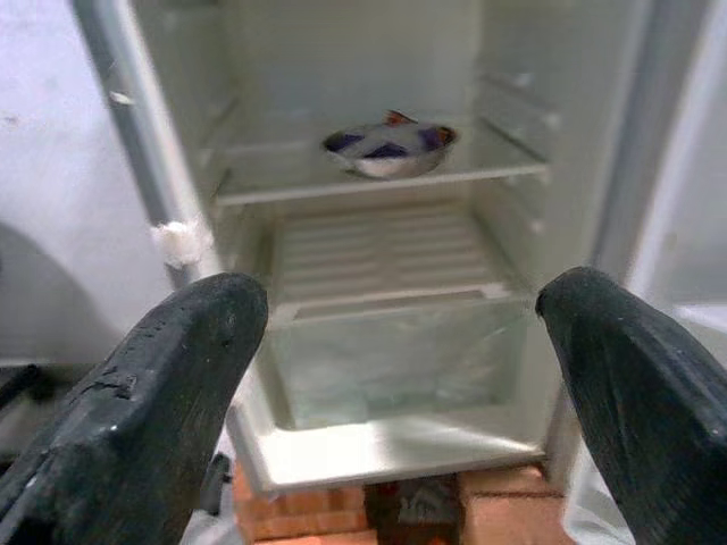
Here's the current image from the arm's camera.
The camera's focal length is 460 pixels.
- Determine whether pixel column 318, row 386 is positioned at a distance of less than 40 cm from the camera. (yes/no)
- No
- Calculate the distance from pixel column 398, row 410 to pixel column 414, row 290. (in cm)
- 22.5 cm
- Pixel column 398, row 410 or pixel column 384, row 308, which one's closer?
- Pixel column 384, row 308
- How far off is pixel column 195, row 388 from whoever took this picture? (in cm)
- 7.1 cm
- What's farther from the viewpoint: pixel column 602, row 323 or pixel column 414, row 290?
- Pixel column 414, row 290
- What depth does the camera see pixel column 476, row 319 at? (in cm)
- 61.1 cm
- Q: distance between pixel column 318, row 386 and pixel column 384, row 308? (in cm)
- 17.0 cm
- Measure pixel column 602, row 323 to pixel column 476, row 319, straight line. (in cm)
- 54.9 cm
